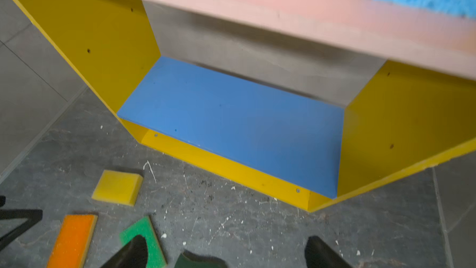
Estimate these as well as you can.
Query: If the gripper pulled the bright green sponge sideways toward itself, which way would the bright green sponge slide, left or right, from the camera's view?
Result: Right.
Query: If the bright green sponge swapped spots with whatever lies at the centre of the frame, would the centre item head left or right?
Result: Left.
